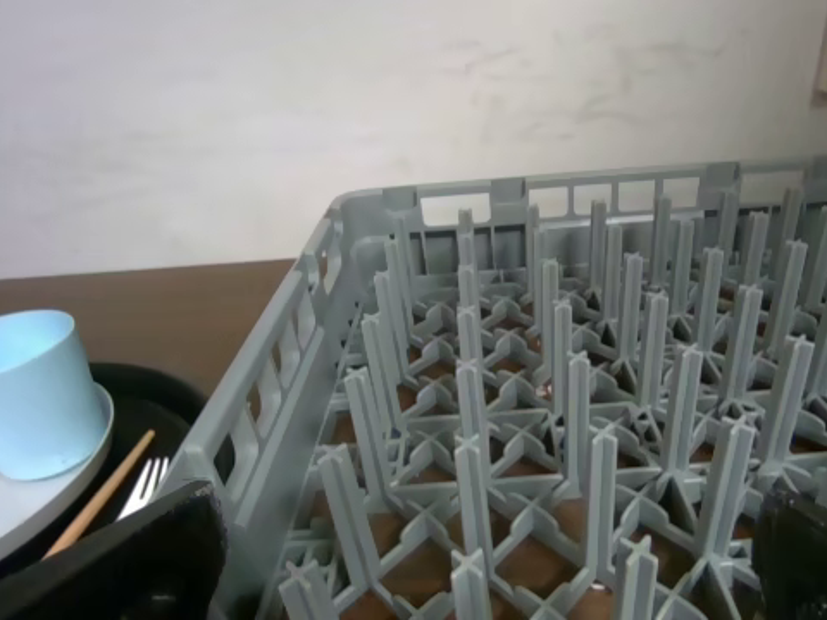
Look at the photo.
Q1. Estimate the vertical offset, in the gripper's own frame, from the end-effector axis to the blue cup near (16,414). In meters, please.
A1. down: 0.112 m

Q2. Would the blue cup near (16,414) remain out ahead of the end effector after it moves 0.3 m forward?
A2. nope

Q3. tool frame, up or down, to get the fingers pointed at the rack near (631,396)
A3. down

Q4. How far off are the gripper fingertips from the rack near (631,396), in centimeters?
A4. approximately 28.5 cm

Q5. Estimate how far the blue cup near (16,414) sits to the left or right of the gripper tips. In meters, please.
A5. left: 0.265 m

